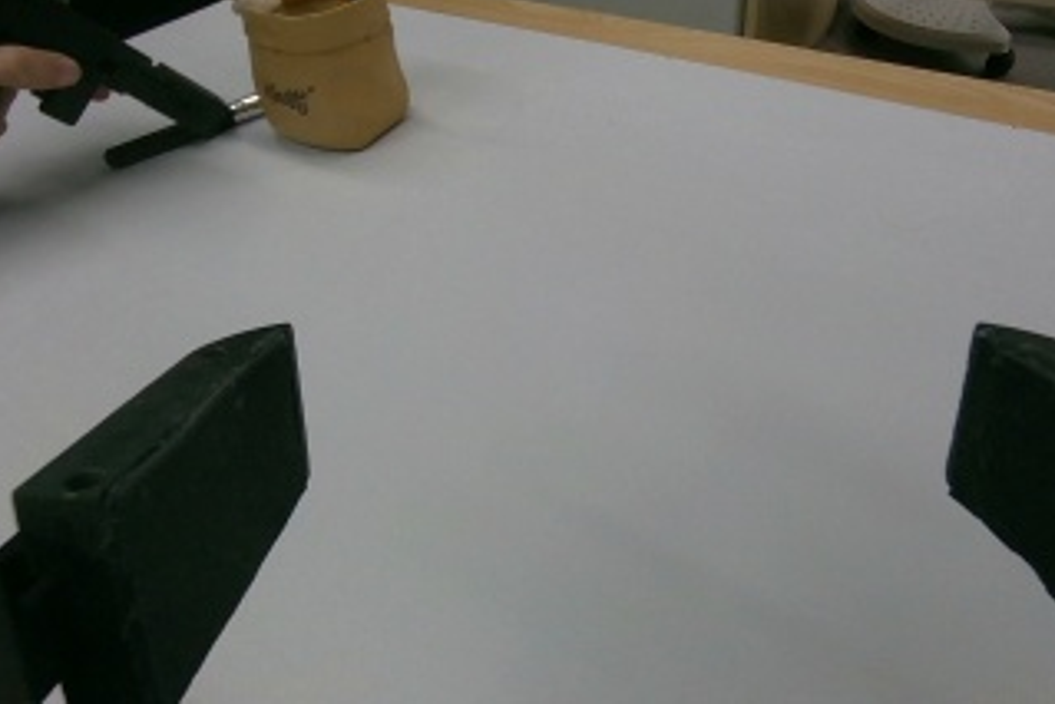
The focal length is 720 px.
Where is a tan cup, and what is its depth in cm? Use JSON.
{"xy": [325, 67], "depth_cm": 36.7}
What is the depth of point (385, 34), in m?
0.381
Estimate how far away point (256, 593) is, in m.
0.208
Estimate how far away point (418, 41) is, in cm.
51.6
